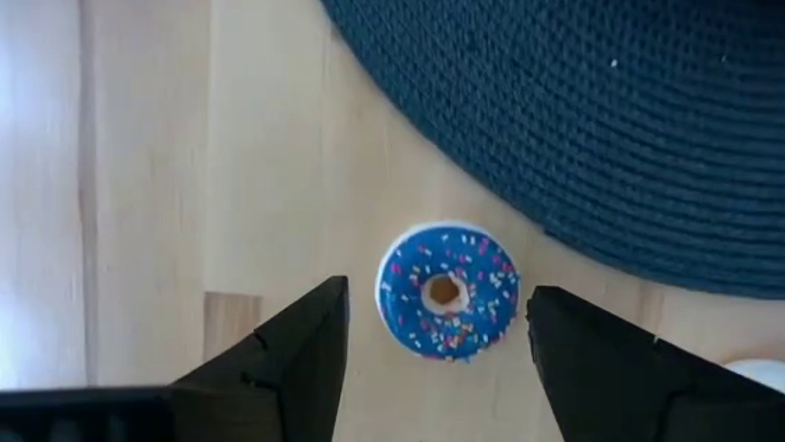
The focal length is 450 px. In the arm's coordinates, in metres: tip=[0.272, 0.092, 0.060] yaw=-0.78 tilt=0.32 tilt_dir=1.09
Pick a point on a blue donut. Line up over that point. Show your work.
Blue donut: at (444, 250)
Going straight down, the gripper lands at: (446, 275)
Offset right in the image ≈ -0.001 m
Offset up in the image ≈ 0.008 m
Image right, in the arm's axes = (cos(yaw), sin(yaw)) = (cos(-0.78), sin(-0.78)) = (0.711, -0.703)
Image up, in the arm's axes = (-sin(yaw), cos(yaw)) = (0.703, 0.711)
Move = offset right · image right + offset up · image up = -0.001 · (0.711, -0.703) + 0.008 · (0.703, 0.711) = (0.005, 0.006) m
Goal = tip + move = (0.272, 0.092) + (0.005, 0.006) = (0.277, 0.098) m
Distance to move = √(0.005² + 0.006²) = 0.008 m
Lined up before the move (within 0.02 m)? 0.008 < 0.02, so yes
